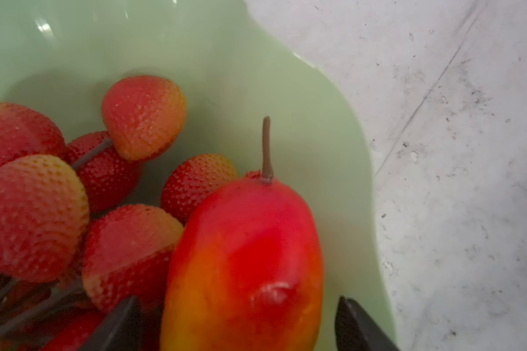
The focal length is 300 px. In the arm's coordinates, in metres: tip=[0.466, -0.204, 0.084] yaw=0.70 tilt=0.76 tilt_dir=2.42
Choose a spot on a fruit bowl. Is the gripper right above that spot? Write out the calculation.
Fruit bowl: at (36, 41)
Going straight down, the gripper lands at: (238, 320)
Error right in the image ≈ -0.096 m
Error up in the image ≈ 0.107 m
Image right, in the arm's axes = (cos(yaw), sin(yaw)) = (cos(0.70), sin(0.70)) = (0.765, 0.644)
Image up, in the arm's axes = (-sin(yaw), cos(yaw)) = (-0.644, 0.765)
Move = error right · image right + error up · image up = -0.096 · (0.765, 0.644) + 0.107 · (-0.644, 0.765) = (-0.142, 0.020) m
New position = tip + move = (0.466, -0.204) + (-0.142, 0.020) = (0.324, -0.184) m
Distance to move = √((-0.142)² + 0.020²) = 0.143 m
Lined up (within 0.02 m)? 0.143 ≥ 0.02, so no
